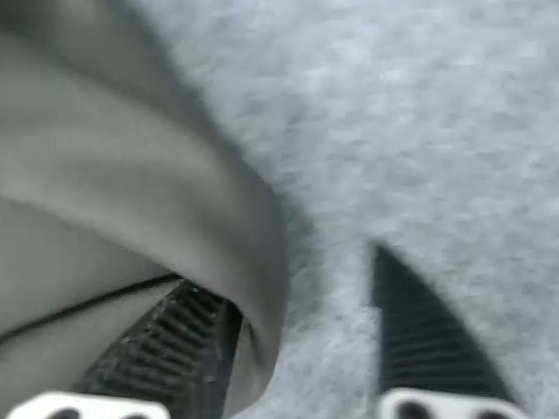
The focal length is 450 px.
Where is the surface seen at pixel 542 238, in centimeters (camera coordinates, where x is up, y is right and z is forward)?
(-0.9, 8.3, 14.5)

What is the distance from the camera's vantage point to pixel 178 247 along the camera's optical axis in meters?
0.119

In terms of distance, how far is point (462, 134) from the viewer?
0.134m

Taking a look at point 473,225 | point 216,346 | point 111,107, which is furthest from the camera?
point 473,225

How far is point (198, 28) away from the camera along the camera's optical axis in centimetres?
12.4

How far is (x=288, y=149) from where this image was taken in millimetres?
134

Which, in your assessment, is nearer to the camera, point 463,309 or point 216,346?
point 216,346

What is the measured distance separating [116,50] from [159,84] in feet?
0.046

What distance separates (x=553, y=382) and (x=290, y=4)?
153 mm

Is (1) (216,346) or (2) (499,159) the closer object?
(1) (216,346)

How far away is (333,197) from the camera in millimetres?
138

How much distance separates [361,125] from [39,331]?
120 mm

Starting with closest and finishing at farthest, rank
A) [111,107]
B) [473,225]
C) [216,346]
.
[216,346], [111,107], [473,225]

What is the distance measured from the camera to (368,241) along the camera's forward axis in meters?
0.142

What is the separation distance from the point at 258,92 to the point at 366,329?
84mm

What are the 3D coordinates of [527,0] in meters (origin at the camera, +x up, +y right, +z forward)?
(0.057, 0.067, 0.124)

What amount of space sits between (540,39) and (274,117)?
0.252 feet

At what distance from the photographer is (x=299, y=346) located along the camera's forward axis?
15.3cm

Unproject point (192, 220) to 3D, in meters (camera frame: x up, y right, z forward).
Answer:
(-0.003, -0.023, 0.121)

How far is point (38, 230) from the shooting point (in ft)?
0.443

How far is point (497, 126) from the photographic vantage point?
134 mm

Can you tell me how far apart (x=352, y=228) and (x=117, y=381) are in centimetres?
8.2

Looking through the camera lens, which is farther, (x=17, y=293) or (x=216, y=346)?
(x=17, y=293)
